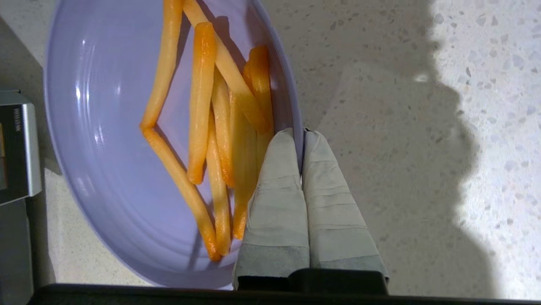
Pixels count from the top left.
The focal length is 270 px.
Query: Looking at this photo, what's the depth of the point at x=417, y=15? Round it.
Result: 0.14 m.
Query: Given the point at x=514, y=136 and the point at x=101, y=270, return the one farther from the camera.
Result: The point at x=101, y=270.
Query: How far back from the lens is the point at x=431, y=201? Round it.
Result: 0.16 m.
Query: Please report the distance between the lens and the point at x=252, y=34. Round it.
Result: 0.14 m.
Query: Tell me how far into the scene the point at x=384, y=46 sits, measured from the camera. Round it.
Result: 0.15 m.
Query: Compute the depth of the point at x=202, y=47 in camera coordinates. Round it.
Result: 0.14 m.
Query: Could you tell me how far apart the point at x=202, y=47 and the point at x=514, y=136 really are? Round it.
Result: 0.17 m.
